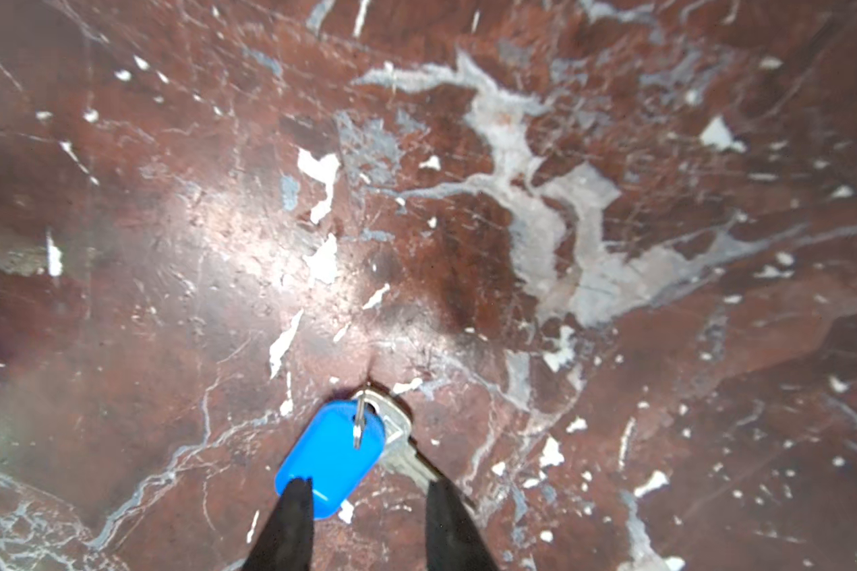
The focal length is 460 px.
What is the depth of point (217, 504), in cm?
15.8
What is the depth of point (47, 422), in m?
0.160
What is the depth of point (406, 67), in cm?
10.4
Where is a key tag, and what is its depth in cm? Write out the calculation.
Position in the image: (323, 459)
Endpoints: (300, 436), (363, 478)
Size in the image = sqrt((363 - 300)**2 + (478 - 436)**2) = 76 px
Real size ~ 2.2 cm
Depth = focal length * real size / size in the image = 460 * 2.2 / 76 = 13.3 cm
